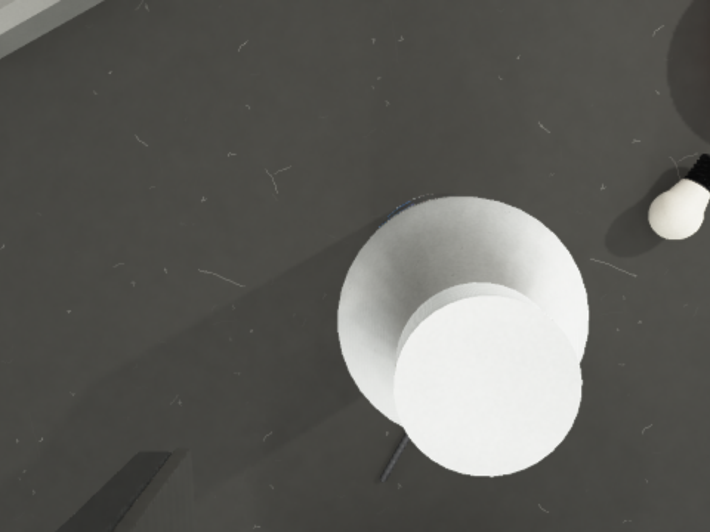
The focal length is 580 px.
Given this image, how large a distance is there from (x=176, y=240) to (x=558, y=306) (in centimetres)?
17.6

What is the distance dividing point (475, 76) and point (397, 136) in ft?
0.128

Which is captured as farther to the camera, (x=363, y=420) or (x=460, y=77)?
(x=363, y=420)

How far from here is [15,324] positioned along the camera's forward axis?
0.847 feet

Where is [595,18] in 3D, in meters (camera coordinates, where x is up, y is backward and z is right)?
(0.096, -0.218, 0.093)

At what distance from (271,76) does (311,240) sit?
67 millimetres

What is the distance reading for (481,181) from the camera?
231 millimetres

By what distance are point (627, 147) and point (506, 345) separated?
0.556 feet

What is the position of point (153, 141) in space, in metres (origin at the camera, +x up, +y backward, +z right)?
(0.051, -0.242, -0.082)

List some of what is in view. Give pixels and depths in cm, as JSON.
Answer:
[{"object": "bottle", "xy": [472, 339], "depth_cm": 9.0}, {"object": "bulb", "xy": [687, 200], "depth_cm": 20.7}]

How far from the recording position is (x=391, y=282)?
119 millimetres

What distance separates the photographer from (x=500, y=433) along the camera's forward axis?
0.092 meters

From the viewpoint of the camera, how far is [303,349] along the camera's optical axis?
247 mm

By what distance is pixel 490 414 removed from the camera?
92 millimetres

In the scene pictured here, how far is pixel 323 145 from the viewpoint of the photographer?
0.235 meters

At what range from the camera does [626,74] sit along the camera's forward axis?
0.220 metres
